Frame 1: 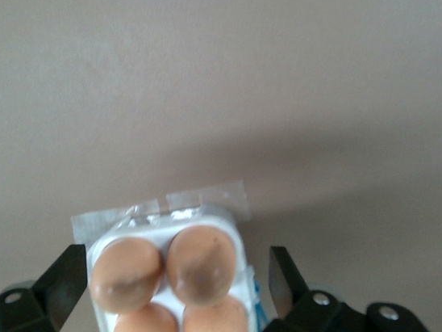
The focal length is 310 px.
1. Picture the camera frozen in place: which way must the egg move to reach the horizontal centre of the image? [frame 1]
right
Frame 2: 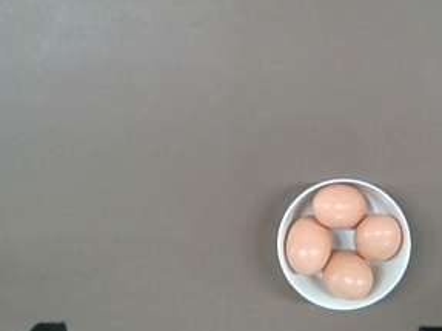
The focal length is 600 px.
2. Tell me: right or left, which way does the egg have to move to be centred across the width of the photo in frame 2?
left
